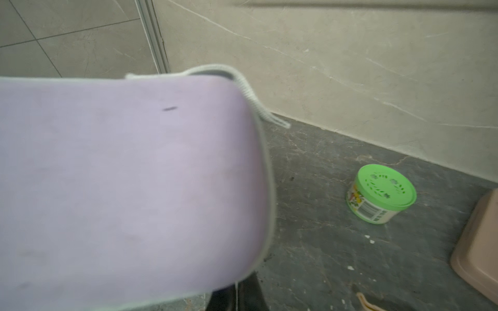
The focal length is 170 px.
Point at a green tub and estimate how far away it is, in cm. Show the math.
Pixel: (382, 193)
Opposite edges: (368, 222), (395, 170)
Size in pixels = √((395 - 368)² + (222 - 170)²) = 59 px
Physical size ≈ 8.1 cm
Depth = focal length · physical size / size in pixels = 170 · 8.1 / 59 = 23.3 cm
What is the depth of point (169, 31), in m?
0.545
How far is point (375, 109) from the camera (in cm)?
34.7
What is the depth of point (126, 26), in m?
0.517
